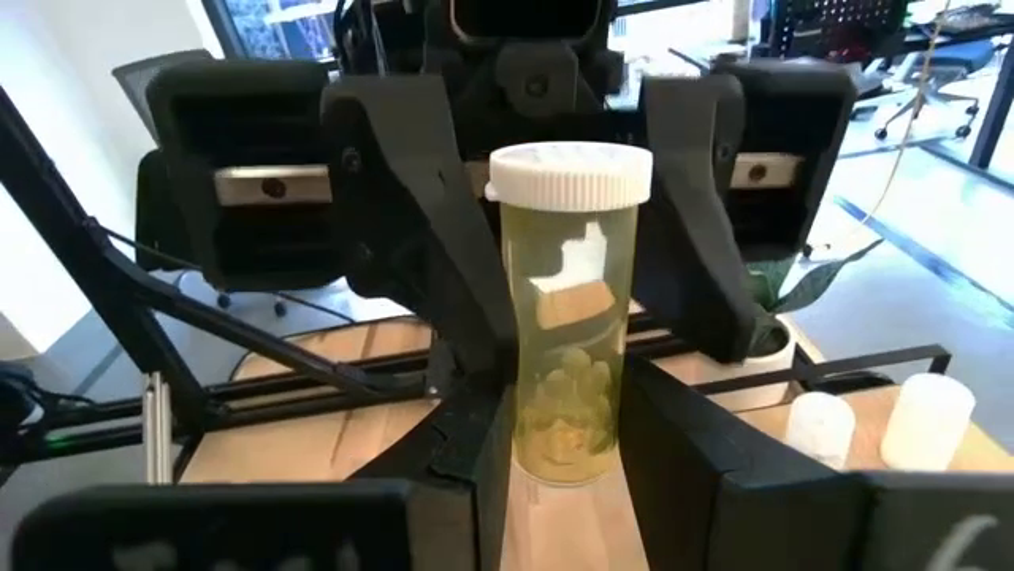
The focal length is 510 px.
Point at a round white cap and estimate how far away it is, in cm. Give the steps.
Position in the image: (567, 175)
Edge pixels: (490, 176), (650, 176)
Apparent size = 650 − 490 = 160 px
Physical size ≈ 2.6 cm
Distance = focal length × physical size ÷ apparent size = 510 × 2.6 ÷ 160 = 8.3 cm
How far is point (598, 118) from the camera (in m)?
0.133
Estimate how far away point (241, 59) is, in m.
0.124
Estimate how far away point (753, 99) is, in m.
0.144
